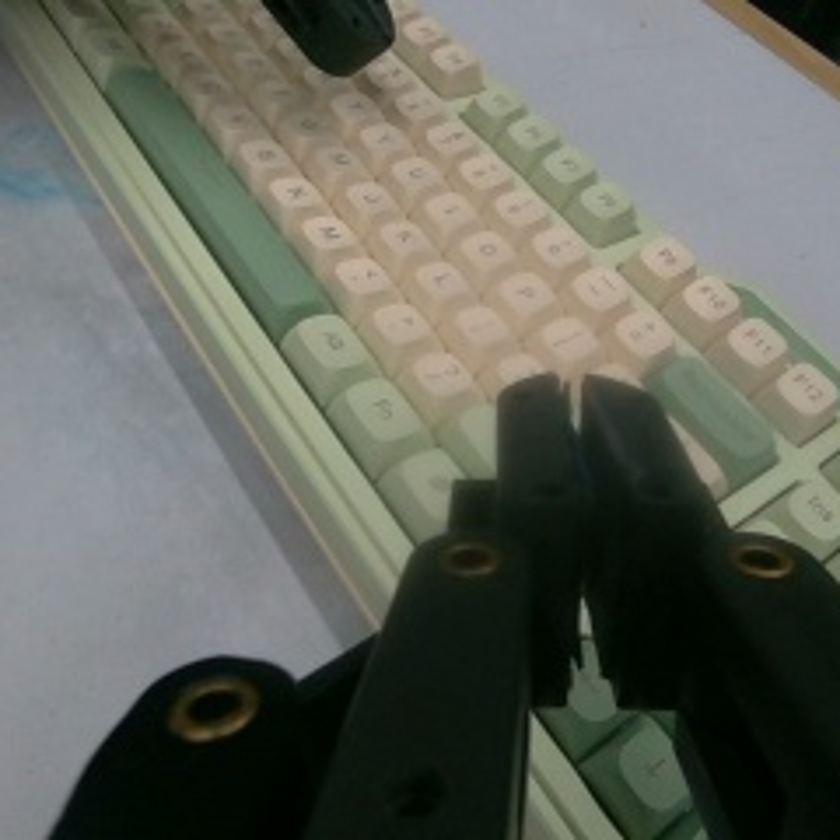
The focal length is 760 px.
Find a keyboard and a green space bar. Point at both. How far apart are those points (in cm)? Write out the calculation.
Keyboard: pixel (400, 253), depth ≈ 21.1 cm
Green space bar: pixel (271, 278), depth ≈ 19.6 cm
Offset in the image plane ≈ 3.3 cm
Depth offset = 21.1 − 19.6 = 1.5 cm
Total distance = √(offset in the image plane² + depth offset²) = √(3.3² + 1.5²) = 3.6 cm
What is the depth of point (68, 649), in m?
0.155
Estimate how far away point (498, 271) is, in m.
0.216
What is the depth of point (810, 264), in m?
0.318
